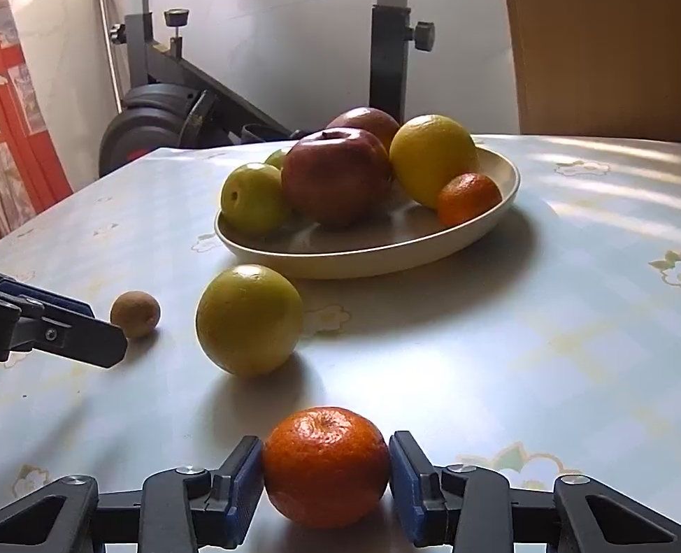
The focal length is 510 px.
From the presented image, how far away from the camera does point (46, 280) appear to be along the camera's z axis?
38.4 centimetres

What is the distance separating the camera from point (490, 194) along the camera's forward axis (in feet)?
0.91

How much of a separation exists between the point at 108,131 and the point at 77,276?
3.107 feet

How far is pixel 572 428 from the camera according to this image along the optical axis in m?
0.17

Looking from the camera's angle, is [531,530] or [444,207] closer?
[531,530]

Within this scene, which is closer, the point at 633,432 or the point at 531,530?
the point at 531,530

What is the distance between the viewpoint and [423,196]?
31.8 centimetres

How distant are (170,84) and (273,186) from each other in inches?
35.11

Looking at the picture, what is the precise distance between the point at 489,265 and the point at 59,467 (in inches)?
9.24

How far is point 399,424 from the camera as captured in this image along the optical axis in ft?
0.61

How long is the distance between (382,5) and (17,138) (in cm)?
70.6

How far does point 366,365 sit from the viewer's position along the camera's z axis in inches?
8.65

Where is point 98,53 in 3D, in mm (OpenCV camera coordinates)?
(-698, -670, 1318)

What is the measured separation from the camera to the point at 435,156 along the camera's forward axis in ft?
1.00

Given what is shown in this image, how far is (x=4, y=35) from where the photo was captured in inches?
30.46

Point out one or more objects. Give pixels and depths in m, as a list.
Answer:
- exercise bike (393, 11): 0.798 m
- table (665, 361): 0.181 m
- orange mandarin (326, 479): 0.119 m

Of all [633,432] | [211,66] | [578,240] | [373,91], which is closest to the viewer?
[633,432]

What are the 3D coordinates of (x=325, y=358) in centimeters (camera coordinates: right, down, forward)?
(-0.7, 3.6, 22.9)
